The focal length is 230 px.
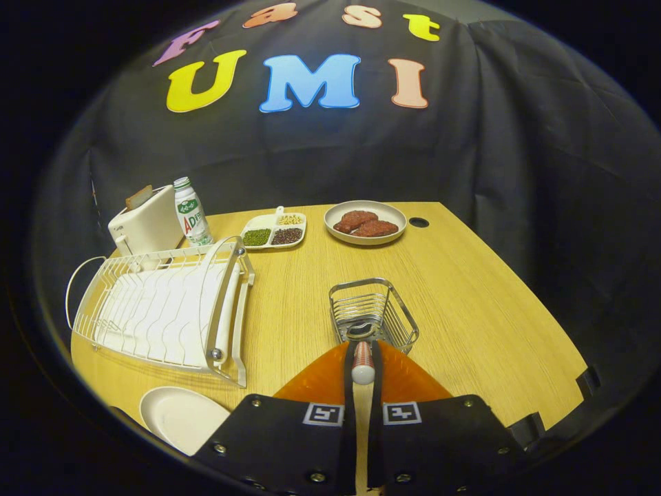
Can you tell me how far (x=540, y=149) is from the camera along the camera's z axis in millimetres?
459

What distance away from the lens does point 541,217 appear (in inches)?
21.87

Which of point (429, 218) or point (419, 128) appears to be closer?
point (429, 218)

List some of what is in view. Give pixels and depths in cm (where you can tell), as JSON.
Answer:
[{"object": "bottle", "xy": [191, 211], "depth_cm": 41.3}, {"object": "small wire basket", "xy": [373, 313]}, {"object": "spoon", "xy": [362, 362]}, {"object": "bowl", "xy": [365, 222], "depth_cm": 54.8}, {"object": "empty white plate", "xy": [179, 415]}, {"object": "white toaster", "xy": [144, 224]}]

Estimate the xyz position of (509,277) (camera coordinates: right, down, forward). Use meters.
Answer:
(0.358, 0.065, 0.346)

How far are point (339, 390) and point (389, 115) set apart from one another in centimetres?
91.3

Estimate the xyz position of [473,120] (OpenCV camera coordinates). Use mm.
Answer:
(575, -650, 670)

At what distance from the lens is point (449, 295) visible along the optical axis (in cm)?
33.2

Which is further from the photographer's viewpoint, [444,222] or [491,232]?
[491,232]

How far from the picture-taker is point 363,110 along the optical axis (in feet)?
2.211

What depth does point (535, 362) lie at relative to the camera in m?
0.170

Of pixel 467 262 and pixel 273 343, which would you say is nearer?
pixel 273 343

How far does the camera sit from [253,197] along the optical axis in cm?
80.2

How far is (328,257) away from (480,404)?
0.419 metres

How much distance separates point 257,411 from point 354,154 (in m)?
0.856

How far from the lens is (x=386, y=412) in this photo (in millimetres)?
59

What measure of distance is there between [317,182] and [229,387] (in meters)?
0.769

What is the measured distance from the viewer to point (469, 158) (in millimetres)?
772
